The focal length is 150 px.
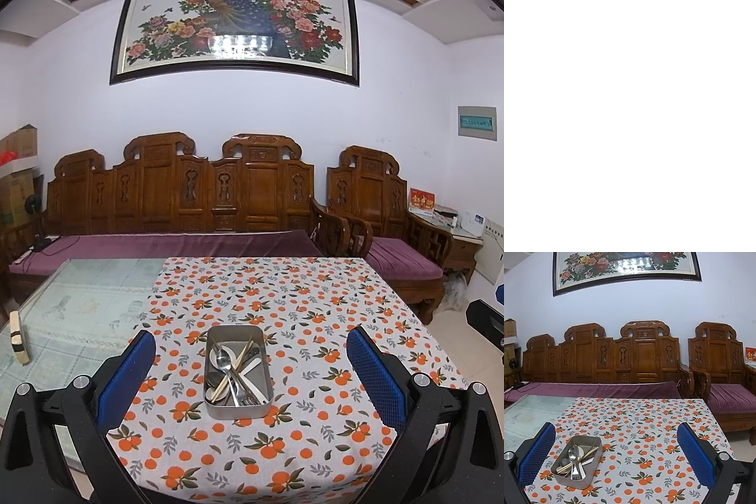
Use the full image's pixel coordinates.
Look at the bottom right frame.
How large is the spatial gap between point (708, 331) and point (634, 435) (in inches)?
53.99

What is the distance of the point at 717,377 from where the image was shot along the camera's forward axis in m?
1.432

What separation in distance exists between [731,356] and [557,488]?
1.804 metres

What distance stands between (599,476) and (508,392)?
5.548 ft

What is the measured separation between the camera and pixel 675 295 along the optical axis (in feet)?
4.594

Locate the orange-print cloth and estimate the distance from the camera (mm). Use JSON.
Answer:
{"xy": [654, 437], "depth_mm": 584}

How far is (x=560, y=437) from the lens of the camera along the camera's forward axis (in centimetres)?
58.6

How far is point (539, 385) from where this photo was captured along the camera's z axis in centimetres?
166.3

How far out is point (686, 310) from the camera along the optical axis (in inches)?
56.13

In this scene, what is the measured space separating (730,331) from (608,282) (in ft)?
4.835

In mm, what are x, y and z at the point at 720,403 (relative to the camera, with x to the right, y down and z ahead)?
(675, 179, 963)

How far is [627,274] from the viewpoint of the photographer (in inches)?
54.89

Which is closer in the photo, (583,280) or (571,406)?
(571,406)

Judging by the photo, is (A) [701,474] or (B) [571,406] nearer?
(A) [701,474]

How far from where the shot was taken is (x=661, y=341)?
1.517 m

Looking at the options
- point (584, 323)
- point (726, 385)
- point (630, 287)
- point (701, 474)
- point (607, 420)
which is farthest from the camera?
point (584, 323)

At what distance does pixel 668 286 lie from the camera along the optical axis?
1386 millimetres

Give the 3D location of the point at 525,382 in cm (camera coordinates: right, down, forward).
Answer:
(-145.2, 5.0, 173.2)
